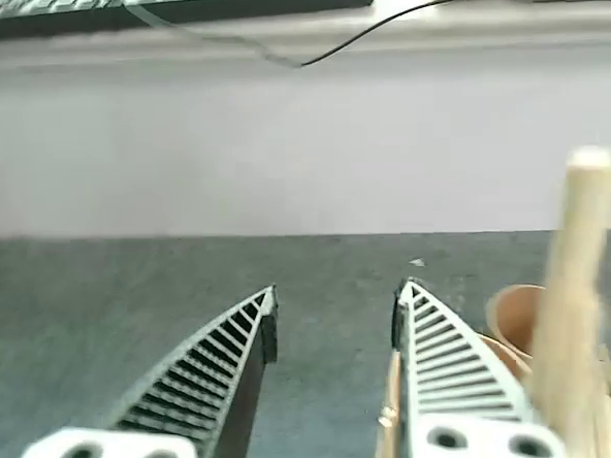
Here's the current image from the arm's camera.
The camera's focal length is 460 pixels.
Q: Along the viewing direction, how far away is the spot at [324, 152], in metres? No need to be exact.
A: About 0.52 m.
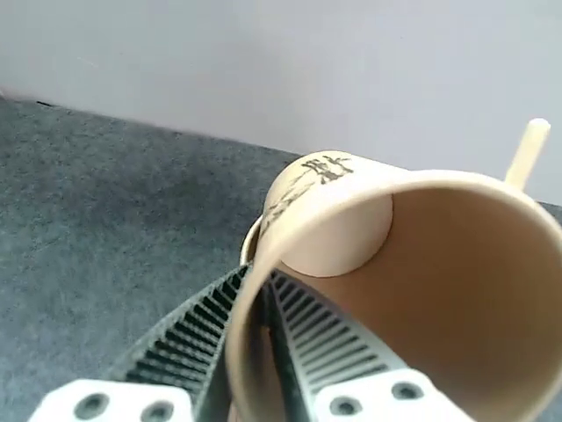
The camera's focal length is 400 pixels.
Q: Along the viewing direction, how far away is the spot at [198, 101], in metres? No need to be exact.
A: About 0.41 m.
